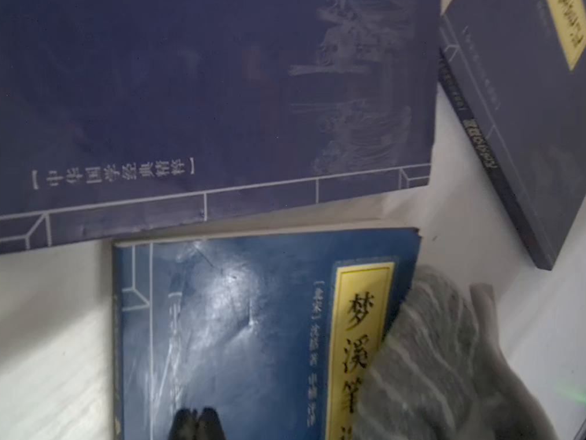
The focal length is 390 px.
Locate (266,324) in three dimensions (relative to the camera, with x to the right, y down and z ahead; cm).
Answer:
(-1.1, 3.7, 14.9)

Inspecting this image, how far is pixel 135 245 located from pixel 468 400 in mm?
148

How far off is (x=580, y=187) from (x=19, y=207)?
349 mm

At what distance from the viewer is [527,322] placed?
0.314m

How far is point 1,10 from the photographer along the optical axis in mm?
79

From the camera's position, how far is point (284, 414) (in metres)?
0.163

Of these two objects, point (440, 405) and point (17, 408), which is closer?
point (17, 408)

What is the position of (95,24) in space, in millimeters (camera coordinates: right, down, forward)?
(-52, -49, 93)

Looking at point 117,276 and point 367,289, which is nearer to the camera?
point 117,276

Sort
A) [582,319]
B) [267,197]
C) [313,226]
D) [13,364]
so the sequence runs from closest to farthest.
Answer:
[13,364] → [267,197] → [313,226] → [582,319]

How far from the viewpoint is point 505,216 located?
275 mm

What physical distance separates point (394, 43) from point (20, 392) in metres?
0.177

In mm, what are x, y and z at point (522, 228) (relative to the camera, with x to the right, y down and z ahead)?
(137, 4, 283)

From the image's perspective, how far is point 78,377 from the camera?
0.114 metres

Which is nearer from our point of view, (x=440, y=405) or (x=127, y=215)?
(x=127, y=215)

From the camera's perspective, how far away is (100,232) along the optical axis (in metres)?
0.103

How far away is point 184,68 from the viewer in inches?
4.32

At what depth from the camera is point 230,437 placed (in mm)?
148

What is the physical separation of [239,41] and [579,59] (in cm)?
26.1

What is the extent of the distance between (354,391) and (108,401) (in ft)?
0.362

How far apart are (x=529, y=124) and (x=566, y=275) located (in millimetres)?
139

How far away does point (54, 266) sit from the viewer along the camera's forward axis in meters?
0.104

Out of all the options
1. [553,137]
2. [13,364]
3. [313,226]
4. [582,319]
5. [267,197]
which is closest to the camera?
[13,364]
